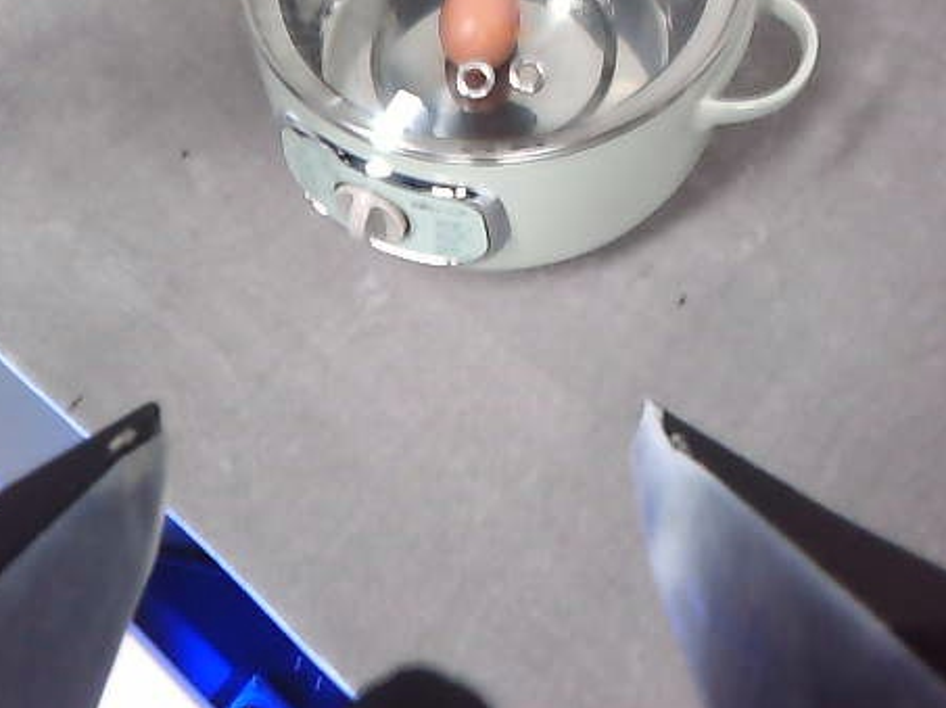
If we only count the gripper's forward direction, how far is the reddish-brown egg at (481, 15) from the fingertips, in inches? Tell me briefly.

Approximately 13.5 inches.

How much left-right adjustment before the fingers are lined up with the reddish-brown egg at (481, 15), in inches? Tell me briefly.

Something like 1.5 inches to the right.

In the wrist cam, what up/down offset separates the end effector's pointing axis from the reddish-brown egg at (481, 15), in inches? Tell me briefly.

It's 0.5 inches up.

